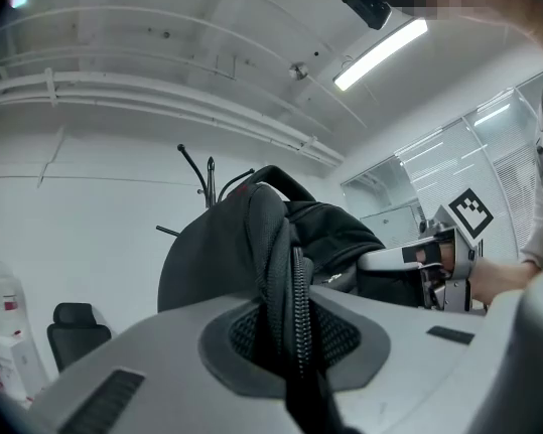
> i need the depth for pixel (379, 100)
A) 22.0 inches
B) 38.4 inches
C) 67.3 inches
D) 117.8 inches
C
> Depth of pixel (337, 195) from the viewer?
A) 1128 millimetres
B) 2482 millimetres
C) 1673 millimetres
B
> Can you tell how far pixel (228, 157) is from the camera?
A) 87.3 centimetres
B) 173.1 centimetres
B
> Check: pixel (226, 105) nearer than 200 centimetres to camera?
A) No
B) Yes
B
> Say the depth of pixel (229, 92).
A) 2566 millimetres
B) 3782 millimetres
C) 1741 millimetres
C
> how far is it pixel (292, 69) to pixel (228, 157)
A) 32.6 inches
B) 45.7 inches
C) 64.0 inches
B
